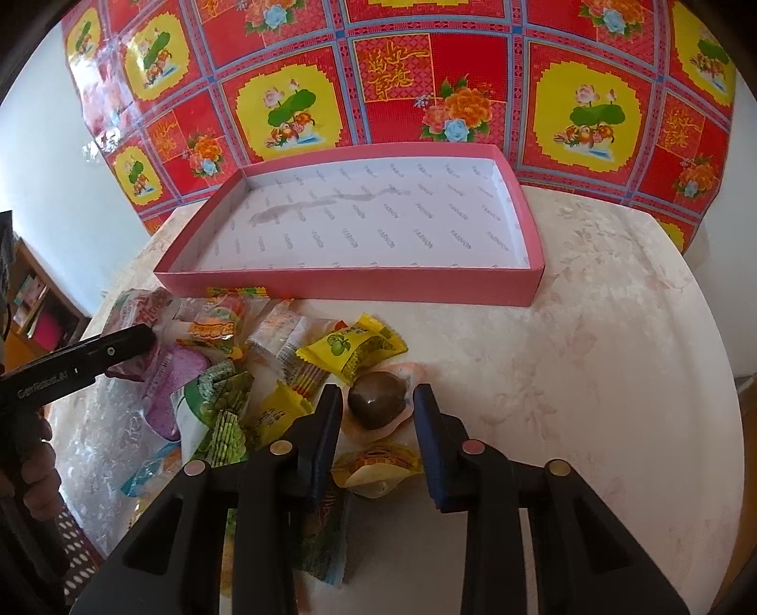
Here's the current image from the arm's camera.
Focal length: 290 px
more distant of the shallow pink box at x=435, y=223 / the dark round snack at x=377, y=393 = shallow pink box
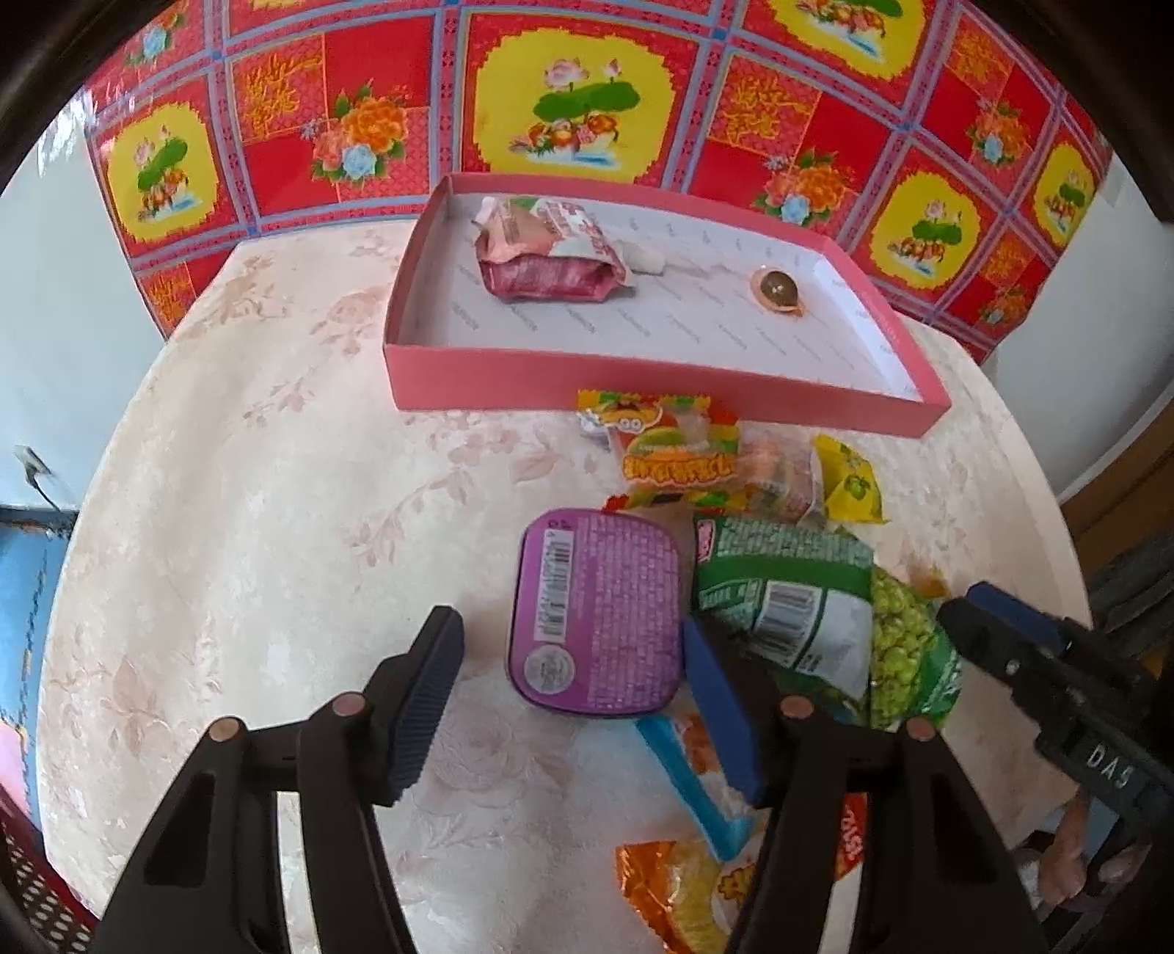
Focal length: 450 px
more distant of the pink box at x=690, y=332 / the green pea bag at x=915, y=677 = pink box
